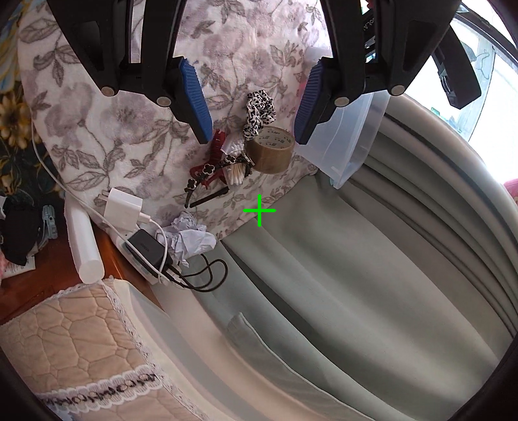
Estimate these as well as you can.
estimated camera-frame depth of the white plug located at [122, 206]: 21.8 cm
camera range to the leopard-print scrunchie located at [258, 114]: 28.9 cm
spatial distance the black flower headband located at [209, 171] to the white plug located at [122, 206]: 13.1 cm
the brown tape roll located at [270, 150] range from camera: 32.5 cm
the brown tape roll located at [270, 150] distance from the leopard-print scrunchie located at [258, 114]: 6.4 cm
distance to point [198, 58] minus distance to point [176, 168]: -8.4 cm
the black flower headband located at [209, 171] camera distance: 27.3 cm
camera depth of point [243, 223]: 52.3 cm
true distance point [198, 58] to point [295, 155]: 39.2 cm
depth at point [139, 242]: 24.9 cm
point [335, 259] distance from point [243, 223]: 25.4 cm
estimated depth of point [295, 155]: 54.3 cm
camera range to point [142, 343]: 15.7 cm
